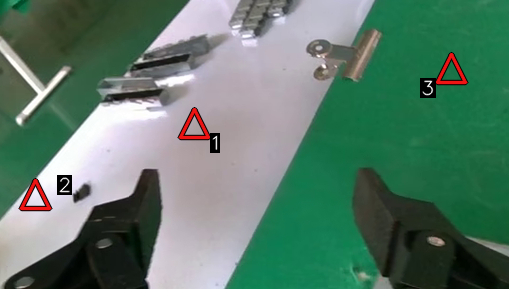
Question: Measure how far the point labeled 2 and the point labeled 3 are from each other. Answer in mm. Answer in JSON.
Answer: {"estimate_mm": 564}

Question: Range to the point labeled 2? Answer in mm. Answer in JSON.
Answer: {"estimate_mm": 594}

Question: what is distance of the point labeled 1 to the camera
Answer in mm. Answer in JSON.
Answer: {"estimate_mm": 599}

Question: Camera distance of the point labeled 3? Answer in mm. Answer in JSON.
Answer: {"estimate_mm": 356}

